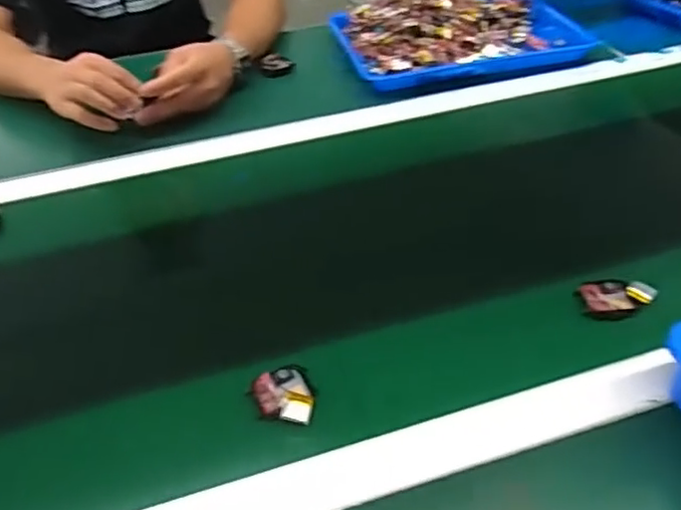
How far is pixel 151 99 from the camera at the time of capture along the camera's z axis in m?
0.737

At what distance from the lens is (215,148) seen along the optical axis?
2.533ft

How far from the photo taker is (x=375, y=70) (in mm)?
827

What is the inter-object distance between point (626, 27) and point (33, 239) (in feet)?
2.790

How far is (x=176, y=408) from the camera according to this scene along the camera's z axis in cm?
46.9

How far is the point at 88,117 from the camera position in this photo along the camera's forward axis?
0.713 meters

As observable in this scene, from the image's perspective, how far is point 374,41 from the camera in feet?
2.785

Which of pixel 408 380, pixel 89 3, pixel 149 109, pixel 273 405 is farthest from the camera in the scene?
pixel 89 3

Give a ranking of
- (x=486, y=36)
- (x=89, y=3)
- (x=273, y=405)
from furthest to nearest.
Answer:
(x=89, y=3)
(x=486, y=36)
(x=273, y=405)

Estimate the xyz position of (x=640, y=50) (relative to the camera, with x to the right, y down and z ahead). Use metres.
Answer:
(0.414, -0.282, 0.862)

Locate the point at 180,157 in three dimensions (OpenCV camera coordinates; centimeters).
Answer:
(-19.5, -11.8, 76.1)

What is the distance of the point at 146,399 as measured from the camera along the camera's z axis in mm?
469

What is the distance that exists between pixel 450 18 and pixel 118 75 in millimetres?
459

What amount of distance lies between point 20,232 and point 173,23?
0.566 metres

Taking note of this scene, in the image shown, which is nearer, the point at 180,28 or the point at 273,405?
the point at 273,405

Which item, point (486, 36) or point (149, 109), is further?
point (486, 36)

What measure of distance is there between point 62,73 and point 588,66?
657mm

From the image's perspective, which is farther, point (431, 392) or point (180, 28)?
point (180, 28)

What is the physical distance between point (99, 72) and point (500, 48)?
513 millimetres

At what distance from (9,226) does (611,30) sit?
85.0 cm

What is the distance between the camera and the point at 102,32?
106.1 cm

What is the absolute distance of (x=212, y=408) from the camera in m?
0.472

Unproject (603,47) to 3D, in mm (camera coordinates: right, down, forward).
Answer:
(360, -284, 855)
